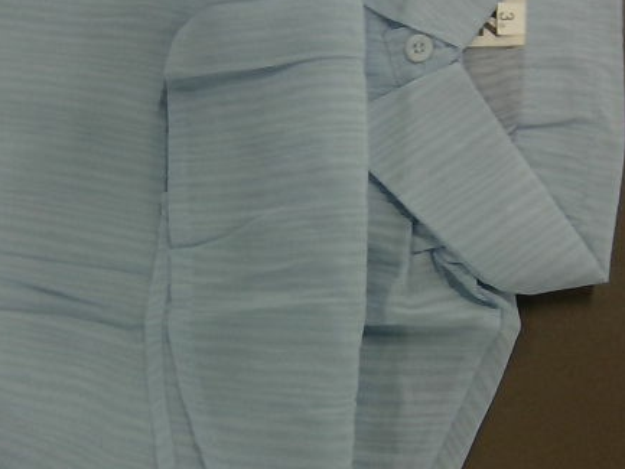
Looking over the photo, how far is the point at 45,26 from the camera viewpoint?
0.984 ft

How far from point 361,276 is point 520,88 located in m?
0.104

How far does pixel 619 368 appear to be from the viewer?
0.866 feet

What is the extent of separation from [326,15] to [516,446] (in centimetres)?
18.9

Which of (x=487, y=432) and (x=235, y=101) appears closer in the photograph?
(x=487, y=432)

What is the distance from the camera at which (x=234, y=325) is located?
0.893 ft

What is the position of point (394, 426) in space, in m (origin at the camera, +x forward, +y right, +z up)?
(0.265, 0.032, -0.074)

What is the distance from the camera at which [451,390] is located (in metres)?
0.266

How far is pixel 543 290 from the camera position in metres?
0.268

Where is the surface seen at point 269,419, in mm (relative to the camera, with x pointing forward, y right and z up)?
(265, -17, -72)

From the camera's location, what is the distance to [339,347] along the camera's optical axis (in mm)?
270

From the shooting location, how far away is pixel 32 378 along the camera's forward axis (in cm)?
27.4

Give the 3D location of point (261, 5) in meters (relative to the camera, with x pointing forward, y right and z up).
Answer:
(0.288, -0.022, 0.101)

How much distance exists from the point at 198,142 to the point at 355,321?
0.101 meters

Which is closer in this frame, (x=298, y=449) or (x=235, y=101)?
(x=298, y=449)

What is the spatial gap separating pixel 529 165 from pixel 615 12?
0.257 ft

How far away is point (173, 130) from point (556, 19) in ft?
0.562

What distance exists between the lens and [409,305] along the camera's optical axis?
0.891 feet

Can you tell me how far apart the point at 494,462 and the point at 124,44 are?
0.234 metres

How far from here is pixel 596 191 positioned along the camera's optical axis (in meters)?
0.272
